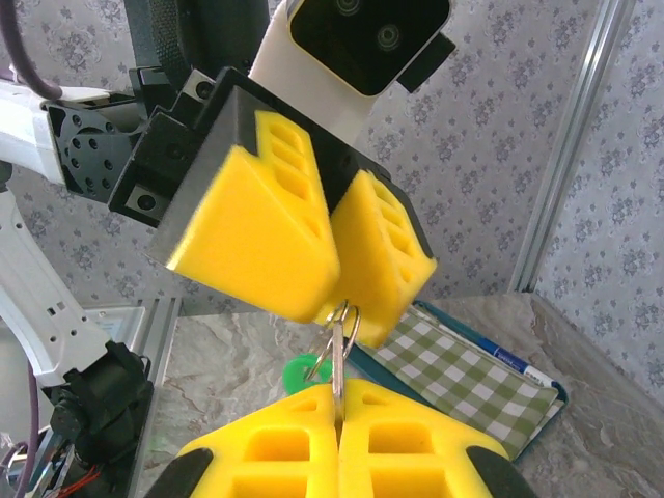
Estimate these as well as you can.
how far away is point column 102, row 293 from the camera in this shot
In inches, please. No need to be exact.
29
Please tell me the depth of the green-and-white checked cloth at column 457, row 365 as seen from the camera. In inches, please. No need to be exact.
25
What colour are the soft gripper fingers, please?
Bright yellow.
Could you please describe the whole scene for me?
Two robot grippers with soft, ribbed fingers meet above a marbled tabletop, with a small metal item that has a ring between them. Behind them on the table are a round object and a checked cloth on a flat, dark-edged item with a pen-like object beside it. The walls are covered in floral-patterned paper, and parts of a robot arm are visible on the left.
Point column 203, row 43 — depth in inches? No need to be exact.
7
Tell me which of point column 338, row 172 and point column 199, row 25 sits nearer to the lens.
point column 338, row 172
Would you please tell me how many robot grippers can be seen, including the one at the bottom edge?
There are two grippers in view.
